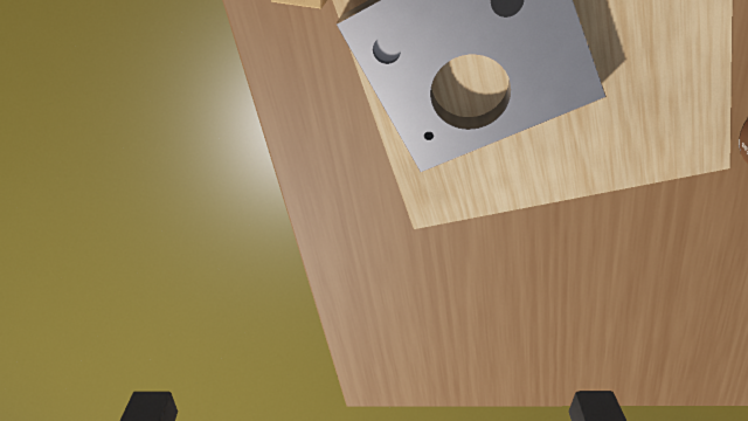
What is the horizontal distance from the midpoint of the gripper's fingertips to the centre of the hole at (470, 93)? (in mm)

43 millimetres

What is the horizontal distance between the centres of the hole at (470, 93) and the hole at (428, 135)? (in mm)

41 millimetres

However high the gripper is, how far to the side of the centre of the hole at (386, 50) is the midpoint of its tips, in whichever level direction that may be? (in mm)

24 millimetres

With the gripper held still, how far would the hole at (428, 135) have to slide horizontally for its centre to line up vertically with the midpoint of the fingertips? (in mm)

61 millimetres

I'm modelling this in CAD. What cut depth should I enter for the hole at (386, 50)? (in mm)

5 millimetres

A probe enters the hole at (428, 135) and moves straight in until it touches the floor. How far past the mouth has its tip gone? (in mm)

12 millimetres

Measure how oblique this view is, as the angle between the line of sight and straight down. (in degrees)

35 deg

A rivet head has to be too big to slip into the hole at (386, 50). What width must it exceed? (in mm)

18 millimetres

